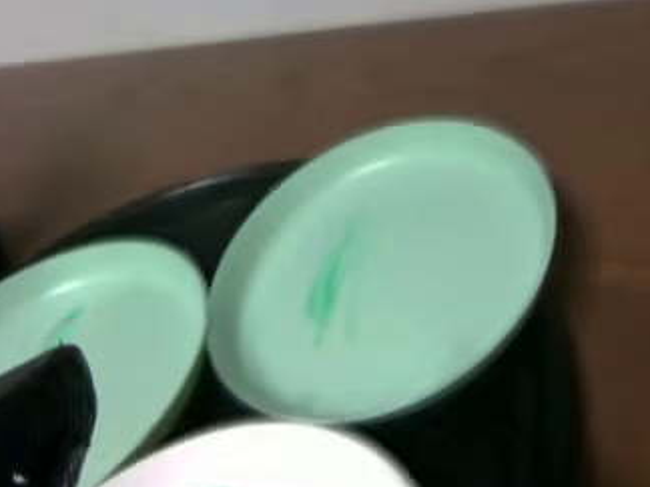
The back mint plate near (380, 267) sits 0.24 metres from the gripper's fingertips.
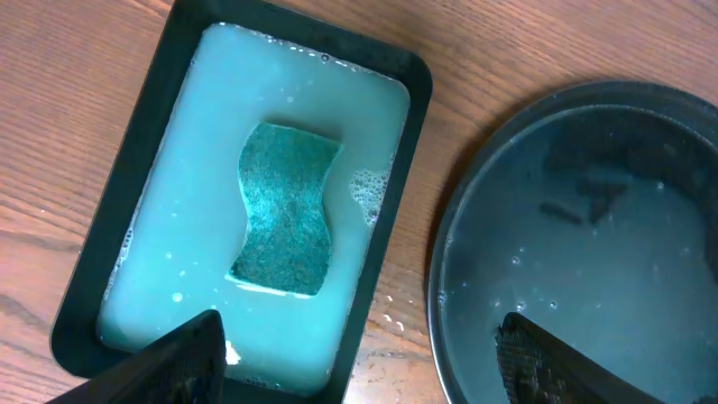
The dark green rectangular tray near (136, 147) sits 0.22 metres from the gripper's fingertips.
